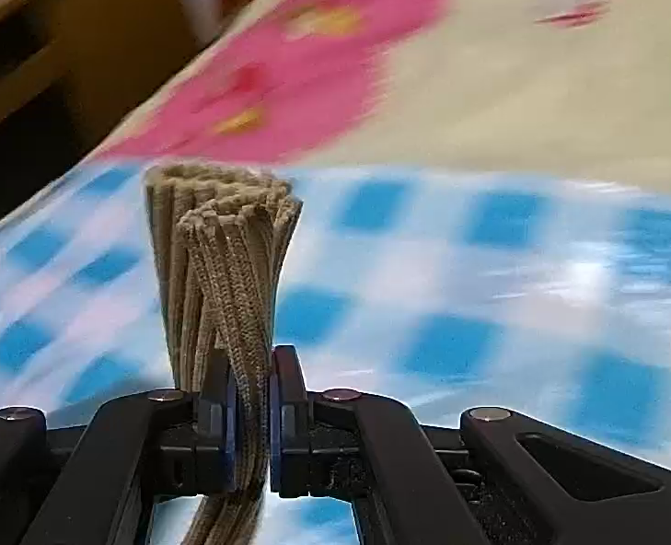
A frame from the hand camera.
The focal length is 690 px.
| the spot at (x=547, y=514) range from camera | 3 inches. |
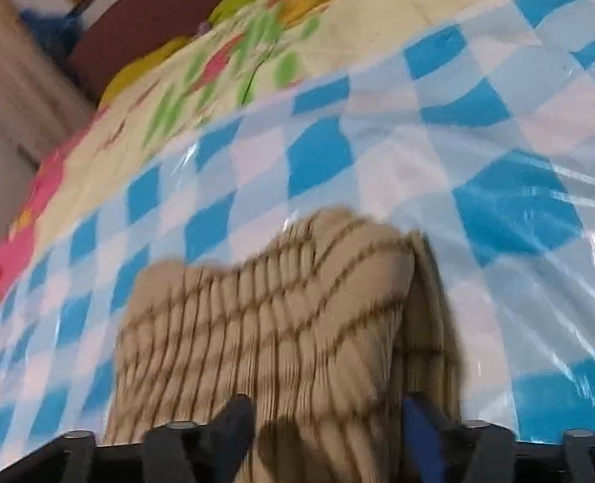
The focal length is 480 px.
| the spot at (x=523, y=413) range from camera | 6 inches. |
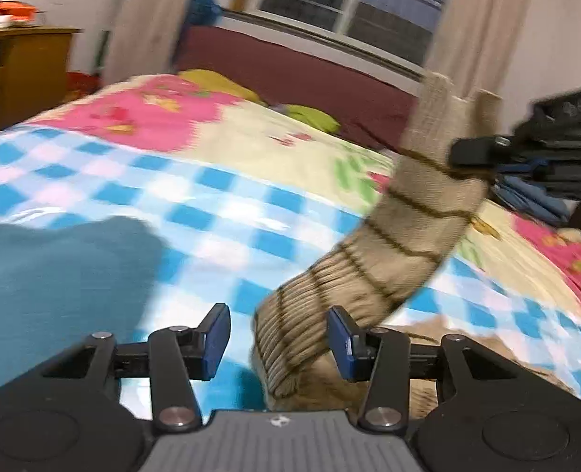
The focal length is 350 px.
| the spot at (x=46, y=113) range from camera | 23 inches. |
